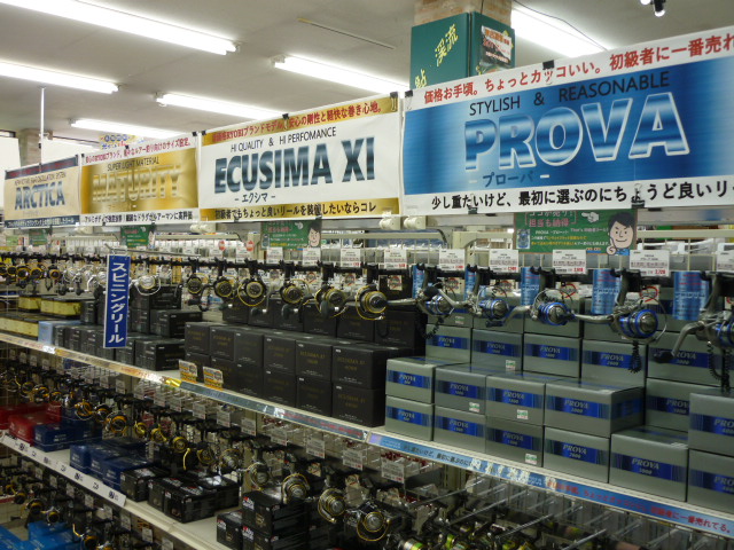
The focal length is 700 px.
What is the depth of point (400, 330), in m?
1.885
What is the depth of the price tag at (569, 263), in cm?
136.2
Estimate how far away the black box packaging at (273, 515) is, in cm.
214.6
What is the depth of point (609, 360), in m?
1.376
